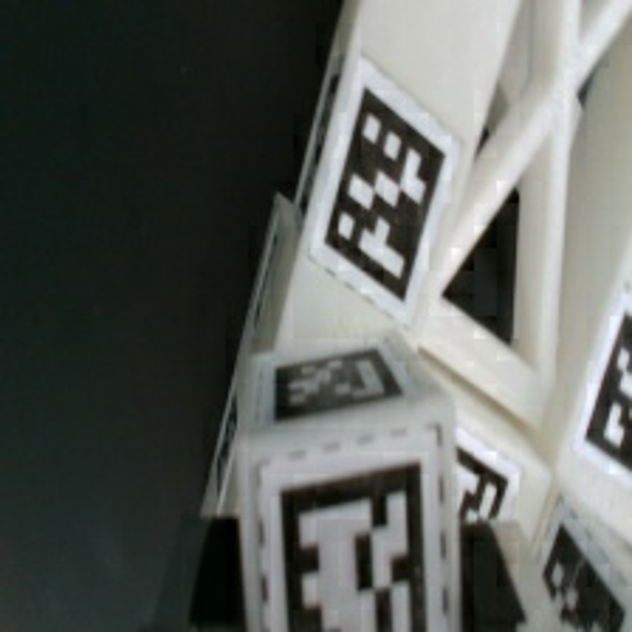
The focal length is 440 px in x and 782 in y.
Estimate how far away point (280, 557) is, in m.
0.062
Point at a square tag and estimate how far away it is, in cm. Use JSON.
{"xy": [379, 198], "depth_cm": 9.7}
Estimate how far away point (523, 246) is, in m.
0.120
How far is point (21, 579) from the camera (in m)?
0.204
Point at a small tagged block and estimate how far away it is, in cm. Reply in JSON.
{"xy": [345, 461], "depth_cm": 6.2}
